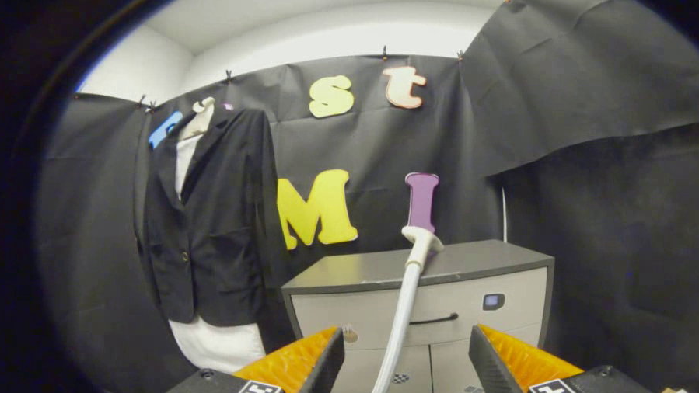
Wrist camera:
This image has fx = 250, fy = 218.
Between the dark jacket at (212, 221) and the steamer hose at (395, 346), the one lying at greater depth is the dark jacket.
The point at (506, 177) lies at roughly 83.7 cm from the camera.
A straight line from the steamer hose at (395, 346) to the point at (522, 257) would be 32.7 cm long.
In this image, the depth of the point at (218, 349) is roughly 44.8 cm.
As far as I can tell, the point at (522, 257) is 40.1 cm from the camera.
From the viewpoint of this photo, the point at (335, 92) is 104.7 cm away.
